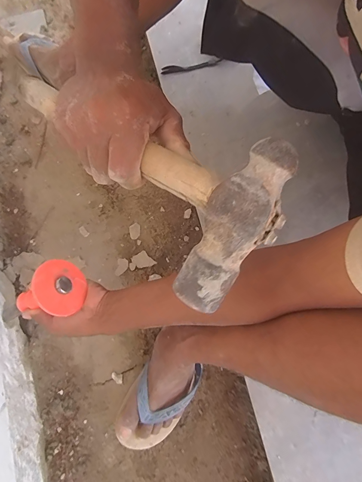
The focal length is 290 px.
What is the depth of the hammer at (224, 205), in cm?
23.8
